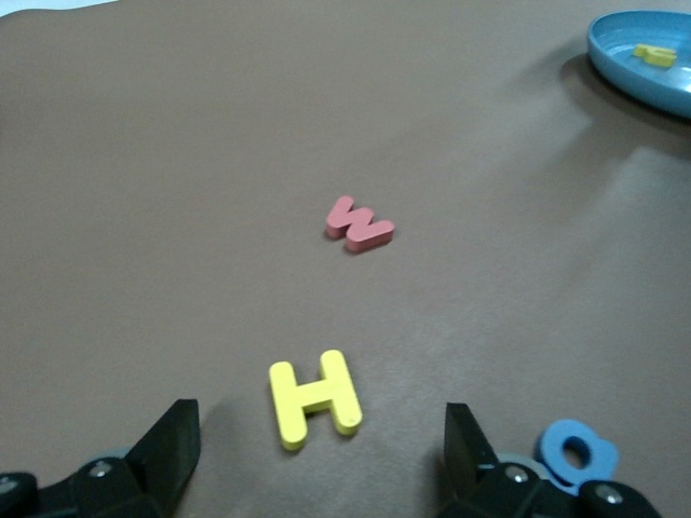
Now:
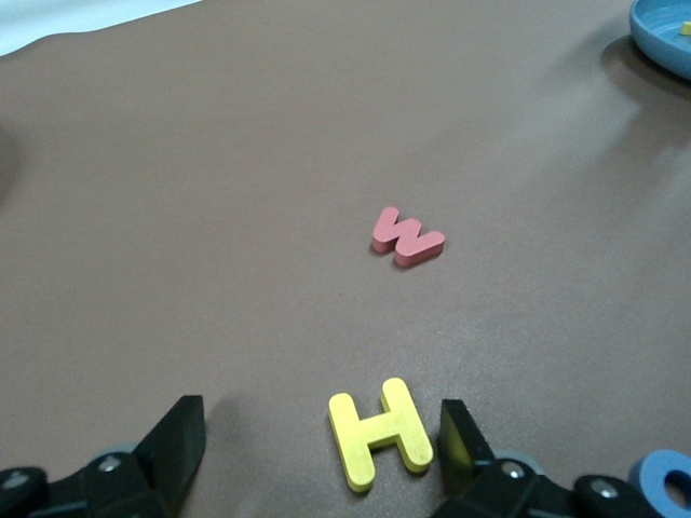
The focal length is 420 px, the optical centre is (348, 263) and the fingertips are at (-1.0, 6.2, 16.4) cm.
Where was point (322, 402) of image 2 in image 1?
[264, 370]
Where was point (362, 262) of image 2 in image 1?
[315, 246]
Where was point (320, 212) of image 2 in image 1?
[280, 198]
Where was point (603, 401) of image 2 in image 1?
[521, 378]
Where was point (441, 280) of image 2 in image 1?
[387, 265]
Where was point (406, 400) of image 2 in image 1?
[341, 370]
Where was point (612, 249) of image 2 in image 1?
[548, 246]
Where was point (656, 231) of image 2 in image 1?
[590, 231]
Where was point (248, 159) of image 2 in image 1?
[218, 145]
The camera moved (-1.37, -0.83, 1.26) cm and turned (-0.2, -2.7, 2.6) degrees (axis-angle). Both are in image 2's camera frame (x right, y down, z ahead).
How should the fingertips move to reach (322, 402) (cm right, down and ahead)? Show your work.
Same point in image 1: (264, 370)
Lens distortion: small
Without the rotation = (264, 370) rotated by (0.2, 2.7, -2.6) degrees = (289, 371)
Parallax in x = 289 − 322 = -33 px
Pixels from centre = 289 − 348 = -59 px
Depth = (focal length × move right − pixels from centre × move ahead) ÷ parallax = (420 × (-1.37) − (-59) × 1.26) ÷ (-33) = (-575.4 − (-74.34)) ÷ (-33) = -501.06 ÷ (-33) = 15.2 cm
Right of the camera = (x − centre x) × depth ÷ focal length = (322 − 348) × 15.2 ÷ 420 = -0.9 cm
Down from the camera = (y − centre y) × depth ÷ focal length = (402 − 263) × 15.2 ÷ 420 = 5.0 cm
Offset = (right, down, depth) − fingertips = (-0.9, 5.0, 15.2) − (-1.0, 6.2, 16.4) = (0.1, -1.2, -1.2) cm
Would closing now pinch that exact spot? maybe
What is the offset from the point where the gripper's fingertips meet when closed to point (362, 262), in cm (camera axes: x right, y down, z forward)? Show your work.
Same point in image 1: (315, 246)
Lens distortion: small
Without the rotation = (315, 246) rotated by (0.2, 2.7, -2.6) degrees = (334, 246)
Parallax in x = 334 − 362 = -28 px
Pixels from centre = 334 − 348 = -14 px
Depth = (focal length × move right − pixels from centre × move ahead) ÷ parallax = (420 × (-1.37) − (-14) × 1.26) ÷ (-28) = (-575.4 − (-17.64)) ÷ (-28) = -557.76 ÷ (-28) = 19.9 cm
Right of the camera = (x − centre x) × depth ÷ focal length = (362 − 348) × 19.9 ÷ 420 = 0.7 cm
Down from the camera = (y − centre y) × depth ÷ focal length = (262 − 263) × 19.9 ÷ 420 = 0.0 cm
Offset = (right, down, depth) − fingertips = (0.7, 0.0, 19.9) − (-1.0, 6.2, 16.4) = (1.7, -6.2, 3.5) cm
Would closing now pinch that exact spot? no
